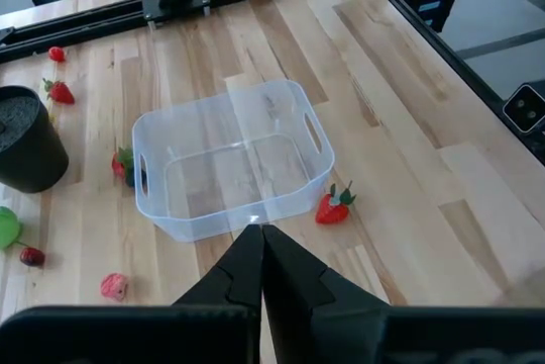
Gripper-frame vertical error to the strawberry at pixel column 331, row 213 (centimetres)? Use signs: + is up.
-9.1
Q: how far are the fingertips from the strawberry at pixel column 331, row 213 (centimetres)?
25.4
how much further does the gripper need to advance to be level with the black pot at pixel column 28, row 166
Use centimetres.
27.2
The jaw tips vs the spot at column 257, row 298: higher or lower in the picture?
higher
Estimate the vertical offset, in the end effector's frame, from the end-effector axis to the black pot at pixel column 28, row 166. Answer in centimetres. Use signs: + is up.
-5.5
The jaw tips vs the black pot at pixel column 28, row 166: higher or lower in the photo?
lower
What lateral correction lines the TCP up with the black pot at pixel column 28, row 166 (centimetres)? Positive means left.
25.8
